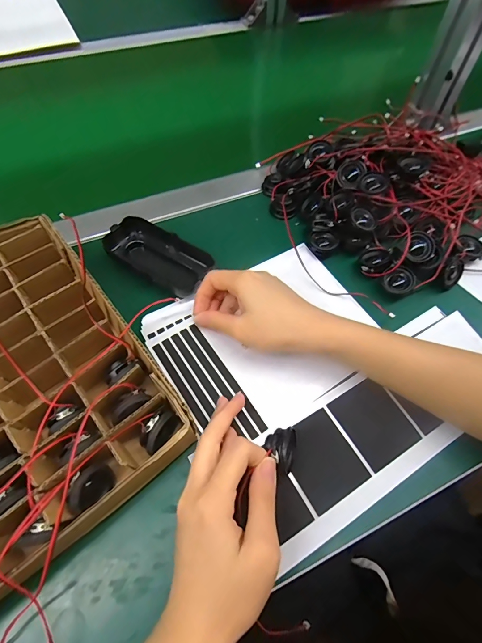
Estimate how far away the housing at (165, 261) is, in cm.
34.3
